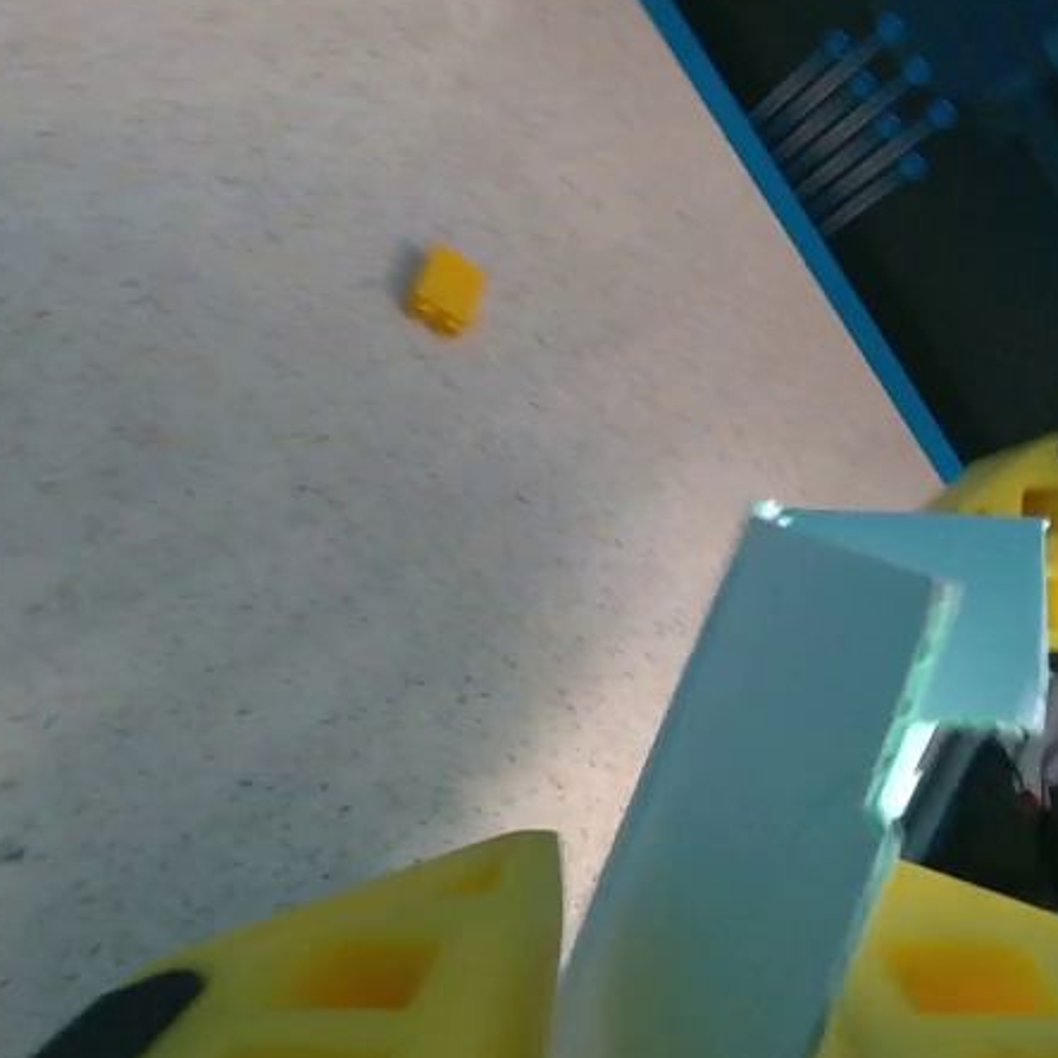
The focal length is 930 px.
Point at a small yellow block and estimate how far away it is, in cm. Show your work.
Location: (444, 299)
Edge pixels: (417, 277), (476, 306)
Apparent size = sqrt((476 - 417)^2 + (306 - 277)^2) = 66 px
True size ≈ 3.2 cm
Depth = focal length * true size / apparent size = 930 * 3.2 / 66 = 45.1 cm
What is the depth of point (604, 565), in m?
0.49
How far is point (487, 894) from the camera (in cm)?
7.5
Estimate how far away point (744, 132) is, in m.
0.77
